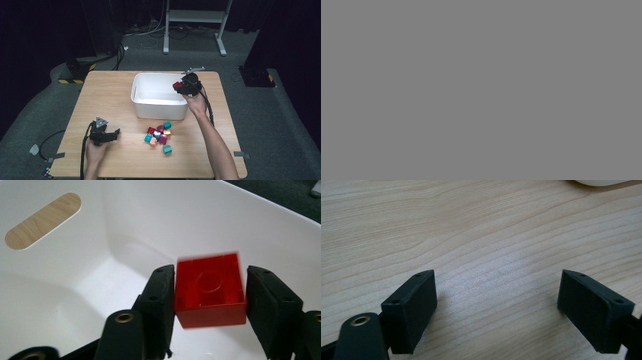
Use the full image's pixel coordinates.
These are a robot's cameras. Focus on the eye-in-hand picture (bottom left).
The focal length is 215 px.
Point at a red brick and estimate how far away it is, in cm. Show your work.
Pixel: (211, 291)
Edge pixels: (205, 257), (212, 326)
Span in the image = √((212 - 205)² + (326 - 257)²) = 69 px
Actual span ≈ 3.4 cm
Distance from the camera = focal length · actual span / span in the image = 215 · 3.4 / 69 = 10.6 cm
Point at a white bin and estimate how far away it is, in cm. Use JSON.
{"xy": [300, 232], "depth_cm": 14.5}
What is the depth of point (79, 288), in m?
0.280
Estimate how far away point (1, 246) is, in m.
0.195
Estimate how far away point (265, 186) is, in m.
1.377
